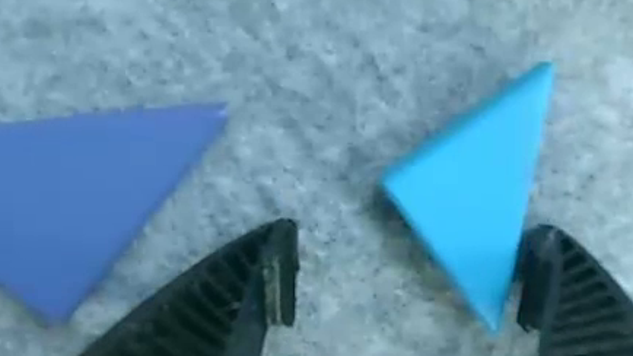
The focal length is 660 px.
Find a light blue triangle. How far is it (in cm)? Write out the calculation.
Pixel: (461, 188)
Edges: (392, 169), (527, 198)
Apparent span = √((527 − 392)² + (198 − 169)²) = 138 px
True span ≈ 2.2 cm
Depth = focal length × true span / apparent span = 660 × 2.2 / 138 = 10.5 cm
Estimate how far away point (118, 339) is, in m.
0.088
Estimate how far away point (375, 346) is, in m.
0.119
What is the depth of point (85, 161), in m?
0.106
